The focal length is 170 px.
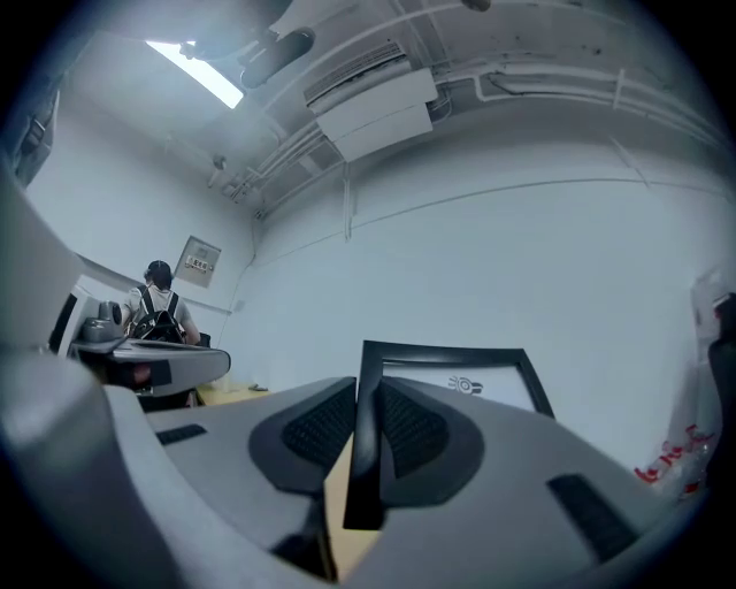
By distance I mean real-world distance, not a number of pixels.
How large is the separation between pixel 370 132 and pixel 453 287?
4.231ft

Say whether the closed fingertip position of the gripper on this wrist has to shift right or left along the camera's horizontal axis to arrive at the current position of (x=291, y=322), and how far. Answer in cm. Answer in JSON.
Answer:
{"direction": "left", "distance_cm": 57.4}

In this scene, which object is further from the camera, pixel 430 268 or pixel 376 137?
pixel 376 137

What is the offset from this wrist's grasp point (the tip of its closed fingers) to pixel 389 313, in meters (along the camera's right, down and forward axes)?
(0.098, 0.049, 0.758)

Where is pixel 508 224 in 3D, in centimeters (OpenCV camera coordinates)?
(68.0, -33.6, 69.8)

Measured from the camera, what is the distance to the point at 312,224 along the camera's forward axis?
4.930 feet

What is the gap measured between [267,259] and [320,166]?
118.5cm

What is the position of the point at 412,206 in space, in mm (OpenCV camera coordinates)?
(261, -548, 1024)

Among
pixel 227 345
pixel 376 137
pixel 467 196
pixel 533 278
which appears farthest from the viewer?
pixel 227 345

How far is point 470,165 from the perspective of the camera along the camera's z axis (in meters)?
0.915

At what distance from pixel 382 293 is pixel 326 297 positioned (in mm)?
403

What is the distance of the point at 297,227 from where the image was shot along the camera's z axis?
1.633 meters

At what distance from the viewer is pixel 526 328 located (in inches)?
21.51

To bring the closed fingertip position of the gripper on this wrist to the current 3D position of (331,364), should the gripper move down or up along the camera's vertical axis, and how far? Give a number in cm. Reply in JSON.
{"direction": "down", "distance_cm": 34.5}

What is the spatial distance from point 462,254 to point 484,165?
0.721 meters

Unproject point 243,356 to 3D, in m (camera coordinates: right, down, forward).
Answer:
(-1.231, 0.608, 1.412)

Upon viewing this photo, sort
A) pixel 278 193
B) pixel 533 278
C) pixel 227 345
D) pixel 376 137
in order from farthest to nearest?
pixel 278 193 > pixel 227 345 > pixel 376 137 > pixel 533 278

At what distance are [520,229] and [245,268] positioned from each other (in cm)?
258.8

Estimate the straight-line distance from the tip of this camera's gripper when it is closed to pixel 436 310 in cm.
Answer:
71.6

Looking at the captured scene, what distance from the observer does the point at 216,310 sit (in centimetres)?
155.7

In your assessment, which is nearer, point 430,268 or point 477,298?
point 477,298

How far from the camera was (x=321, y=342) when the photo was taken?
101.1 cm

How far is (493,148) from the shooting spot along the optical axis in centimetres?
86.6

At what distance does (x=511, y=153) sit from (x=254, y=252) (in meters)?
2.776

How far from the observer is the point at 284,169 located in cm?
154.6

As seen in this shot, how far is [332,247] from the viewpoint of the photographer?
49.06 inches

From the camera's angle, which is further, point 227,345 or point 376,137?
point 227,345
